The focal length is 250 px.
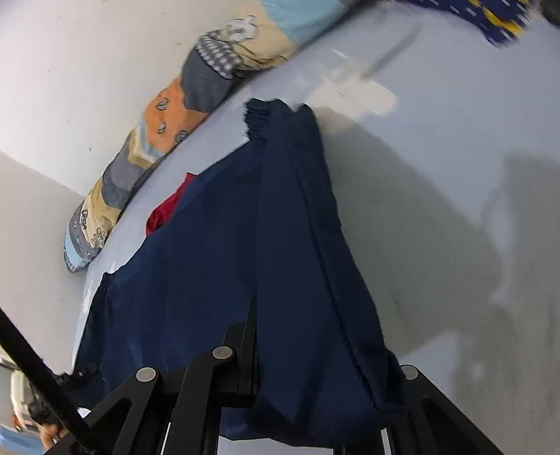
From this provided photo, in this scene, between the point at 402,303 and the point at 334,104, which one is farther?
the point at 334,104

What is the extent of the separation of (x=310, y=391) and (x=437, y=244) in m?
0.130

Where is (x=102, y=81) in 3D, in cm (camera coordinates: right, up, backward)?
(-83.0, 71.3, -80.7)

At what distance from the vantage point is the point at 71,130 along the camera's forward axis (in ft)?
3.011

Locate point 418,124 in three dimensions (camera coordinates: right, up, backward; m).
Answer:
(0.125, 0.094, -0.186)

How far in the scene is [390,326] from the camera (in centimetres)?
14.1

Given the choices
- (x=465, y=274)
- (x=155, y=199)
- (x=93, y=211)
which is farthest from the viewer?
(x=93, y=211)

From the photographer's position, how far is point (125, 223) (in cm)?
72.0

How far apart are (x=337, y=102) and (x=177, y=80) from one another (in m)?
0.514

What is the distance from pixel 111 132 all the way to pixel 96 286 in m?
0.811

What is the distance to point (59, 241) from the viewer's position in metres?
0.988

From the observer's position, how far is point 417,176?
17.0 cm

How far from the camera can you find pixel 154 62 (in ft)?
2.740

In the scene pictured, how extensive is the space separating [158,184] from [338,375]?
2.174 feet

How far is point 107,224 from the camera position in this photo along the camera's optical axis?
2.632 feet

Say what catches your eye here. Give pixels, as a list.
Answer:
- black cable (26,345)

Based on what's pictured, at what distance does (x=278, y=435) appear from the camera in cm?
5.9
